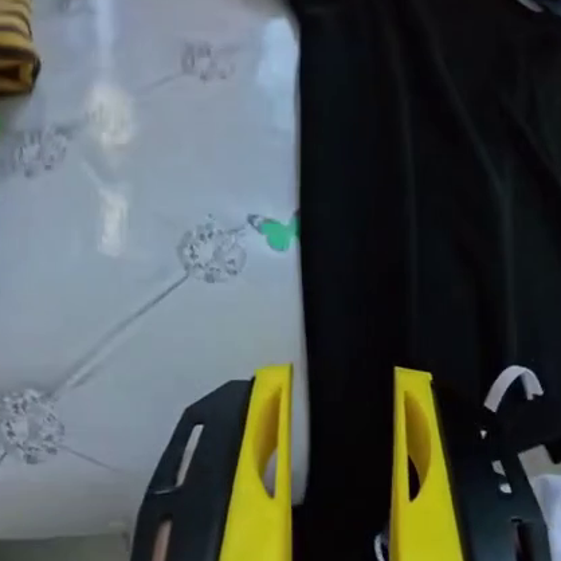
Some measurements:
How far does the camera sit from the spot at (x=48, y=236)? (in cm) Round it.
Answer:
around 21 cm
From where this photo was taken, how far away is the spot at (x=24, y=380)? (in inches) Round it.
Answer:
around 7 in
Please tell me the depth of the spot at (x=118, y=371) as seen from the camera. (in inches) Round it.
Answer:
around 8 in
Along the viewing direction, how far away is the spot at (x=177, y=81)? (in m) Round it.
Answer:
around 0.26 m
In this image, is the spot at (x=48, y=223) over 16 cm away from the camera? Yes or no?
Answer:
yes
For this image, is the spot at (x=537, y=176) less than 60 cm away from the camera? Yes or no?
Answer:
yes
